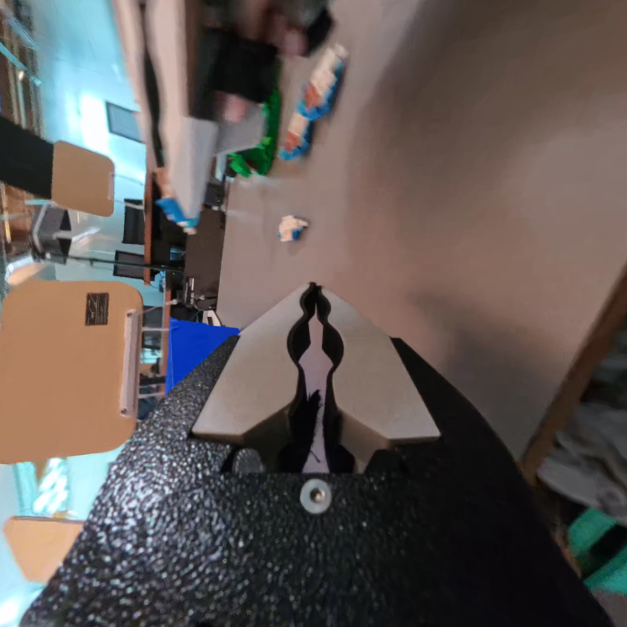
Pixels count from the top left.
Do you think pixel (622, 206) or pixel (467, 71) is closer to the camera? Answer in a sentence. Of pixel (467, 71) and pixel (622, 206), the one nearer the lens is pixel (622, 206).
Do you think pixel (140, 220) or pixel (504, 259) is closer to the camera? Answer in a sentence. Of pixel (504, 259) and pixel (140, 220), the one nearer the lens is pixel (504, 259).
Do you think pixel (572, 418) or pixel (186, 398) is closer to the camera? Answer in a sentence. Of pixel (186, 398) and pixel (572, 418), the one nearer the lens is pixel (186, 398).
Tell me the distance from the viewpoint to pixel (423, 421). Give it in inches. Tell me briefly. The photo places pixel (423, 421) at a depth of 2.7 inches.
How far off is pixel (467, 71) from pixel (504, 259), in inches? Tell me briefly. The straight-line distance between pixel (504, 259) and pixel (467, 71) is 3.6 inches.
